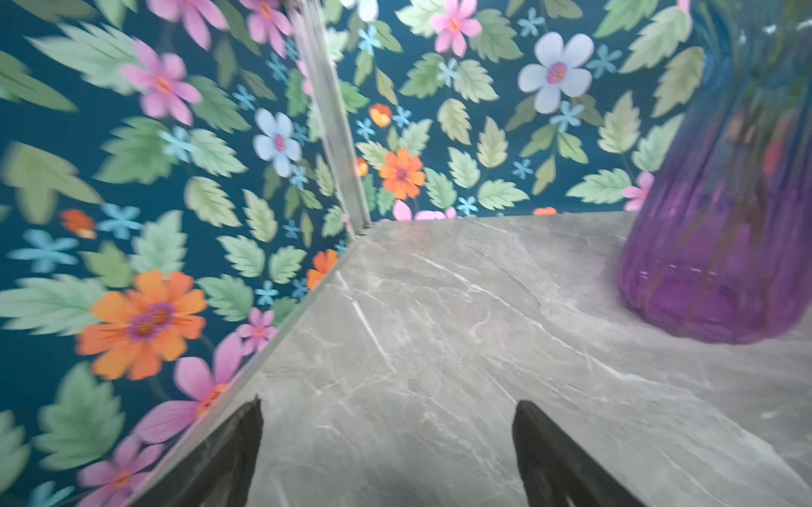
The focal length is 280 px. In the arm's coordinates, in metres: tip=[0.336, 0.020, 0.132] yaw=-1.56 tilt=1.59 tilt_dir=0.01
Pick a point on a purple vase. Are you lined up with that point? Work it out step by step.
Purple vase: pixel (717, 250)
Spot straight below the gripper: below the image
Offset right in the image: about 0.216 m
Offset up in the image: about 0.104 m
Image right, in the arm's axes = (cos(yaw), sin(yaw)) = (cos(-1.56), sin(-1.56)) = (0.011, -1.000)
Image up, in the arm's axes = (-sin(yaw), cos(yaw)) = (1.000, 0.011)
Move = offset right * image right + offset up * image up = 0.216 * (0.011, -1.000) + 0.104 * (1.000, 0.011) = (0.106, -0.215) m
Target = tip + move = (0.336, 0.020) + (0.106, -0.215) = (0.442, -0.195) m
Distance to move = sqrt(0.106^2 + (-0.215)^2) = 0.240 m
Lined up (within 0.02 m)? 0.240 >= 0.02, so no
